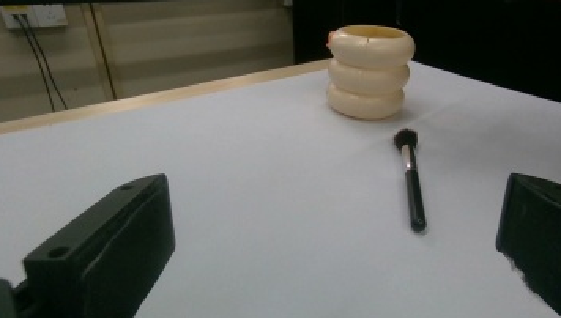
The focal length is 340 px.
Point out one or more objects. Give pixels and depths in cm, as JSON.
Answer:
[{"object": "black brush", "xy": [412, 181], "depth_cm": 29.3}, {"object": "holder", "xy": [369, 73], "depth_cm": 39.2}]

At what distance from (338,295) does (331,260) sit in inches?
1.09

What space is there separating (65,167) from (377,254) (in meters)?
0.289

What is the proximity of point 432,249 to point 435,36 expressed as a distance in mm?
935

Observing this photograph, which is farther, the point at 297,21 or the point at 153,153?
the point at 297,21

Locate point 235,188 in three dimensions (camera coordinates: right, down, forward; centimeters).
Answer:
(-3.9, 2.6, 30.2)

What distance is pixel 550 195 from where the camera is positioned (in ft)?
0.239

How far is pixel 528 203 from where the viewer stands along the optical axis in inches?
3.04

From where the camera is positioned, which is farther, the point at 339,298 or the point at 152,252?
the point at 339,298

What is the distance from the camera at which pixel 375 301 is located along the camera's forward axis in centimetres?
20.4

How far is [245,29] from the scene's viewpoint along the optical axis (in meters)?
1.767

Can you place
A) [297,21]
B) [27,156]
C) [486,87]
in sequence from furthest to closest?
[297,21]
[486,87]
[27,156]

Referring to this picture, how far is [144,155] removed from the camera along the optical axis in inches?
13.66

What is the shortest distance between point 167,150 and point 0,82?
124.5 centimetres

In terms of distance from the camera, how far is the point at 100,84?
1.448m

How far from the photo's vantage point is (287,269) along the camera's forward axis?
0.224 metres

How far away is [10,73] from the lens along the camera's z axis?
4.059ft

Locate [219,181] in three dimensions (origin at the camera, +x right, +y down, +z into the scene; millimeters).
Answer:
(-54, 21, 310)
